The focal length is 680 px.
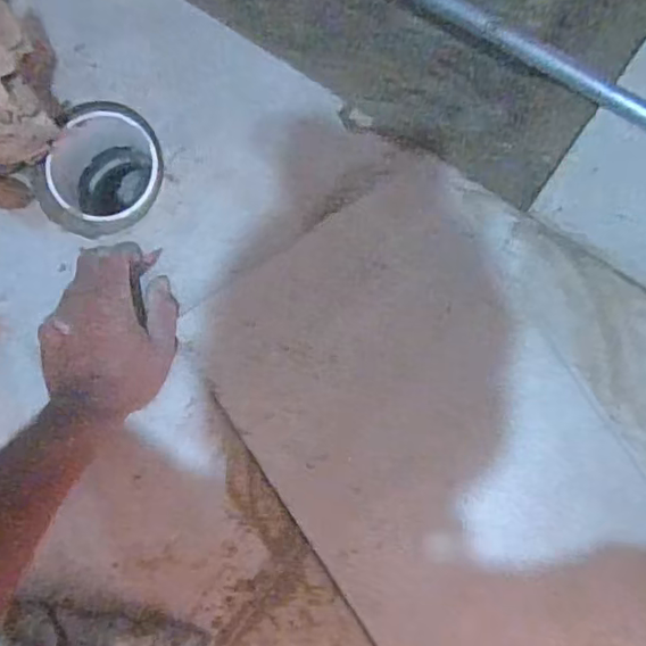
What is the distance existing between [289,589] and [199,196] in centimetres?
32.2

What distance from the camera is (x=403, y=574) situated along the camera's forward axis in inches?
20.25

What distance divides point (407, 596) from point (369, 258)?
260 millimetres

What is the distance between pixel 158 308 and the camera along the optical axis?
524 millimetres

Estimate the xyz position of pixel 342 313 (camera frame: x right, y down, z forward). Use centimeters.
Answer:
(1.3, -0.6, 53.0)

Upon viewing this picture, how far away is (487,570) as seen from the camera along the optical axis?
0.51m

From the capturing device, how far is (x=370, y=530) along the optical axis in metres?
0.52

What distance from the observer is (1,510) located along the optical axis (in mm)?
502

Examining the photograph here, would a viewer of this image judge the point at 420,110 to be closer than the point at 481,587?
No

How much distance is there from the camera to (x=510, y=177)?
0.56 m

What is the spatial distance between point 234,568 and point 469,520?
18.7 centimetres

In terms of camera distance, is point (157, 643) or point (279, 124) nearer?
point (157, 643)

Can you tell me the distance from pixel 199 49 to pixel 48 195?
0.17 metres

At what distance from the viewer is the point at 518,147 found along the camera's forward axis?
0.57m

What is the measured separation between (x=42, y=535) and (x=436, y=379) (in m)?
0.34

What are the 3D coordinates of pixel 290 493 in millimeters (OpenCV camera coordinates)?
(-27, 136, 531)

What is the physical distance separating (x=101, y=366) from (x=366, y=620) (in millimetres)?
284

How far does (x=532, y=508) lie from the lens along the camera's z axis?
1.688 ft

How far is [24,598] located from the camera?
504mm

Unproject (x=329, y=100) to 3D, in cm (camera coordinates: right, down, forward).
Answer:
(0.2, -17.4, 55.7)
